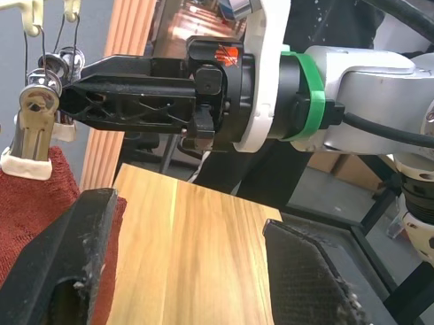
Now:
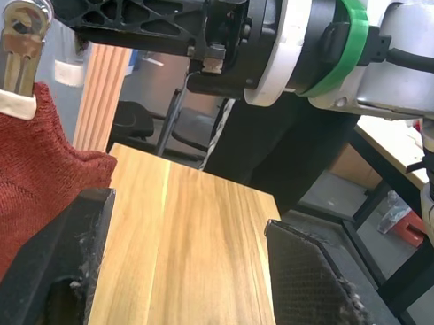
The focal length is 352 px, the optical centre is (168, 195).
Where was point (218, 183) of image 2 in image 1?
[224, 200]
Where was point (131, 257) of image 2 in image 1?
[142, 278]
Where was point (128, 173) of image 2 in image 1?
[137, 193]
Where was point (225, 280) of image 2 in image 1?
[234, 298]
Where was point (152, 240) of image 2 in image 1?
[162, 260]
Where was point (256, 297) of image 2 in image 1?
[265, 315]
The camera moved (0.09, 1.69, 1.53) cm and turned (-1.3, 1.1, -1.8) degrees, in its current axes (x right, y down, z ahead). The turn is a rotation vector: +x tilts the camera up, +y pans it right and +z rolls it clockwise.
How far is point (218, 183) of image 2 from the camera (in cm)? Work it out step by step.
Match in image 1: (224, 200)
Lens distortion: small
Corrected for the turn = (224, 200) rotated by (1.3, -1.1, 1.8) degrees = (217, 194)
Parallax in y = 194 - 183 = 11 px
Pixels from centre = 194 - 195 = -1 px
Depth = (focal length × move down - pixels from centre × move ahead) / parallax = (352 × 1.69 - (-1) × 1.53) / 11 = (594.88 - (-1.53)) / 11 = 596.41 / 11 = 54.2 cm
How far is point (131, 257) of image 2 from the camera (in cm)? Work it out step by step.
Match in image 1: (142, 278)
Lens distortion: small
Corrected for the turn = (142, 278) rotated by (1.3, -1.1, 1.8) degrees = (133, 269)
Parallax in y = 269 - 257 = 12 px
Pixels from centre = 269 - 195 = 74 px
Depth = (focal length × move down - pixels from centre × move ahead) / parallax = (352 × 1.69 - 74 × 1.53) / 12 = (594.88 - 113.22) / 12 = 481.66 / 12 = 40.1 cm
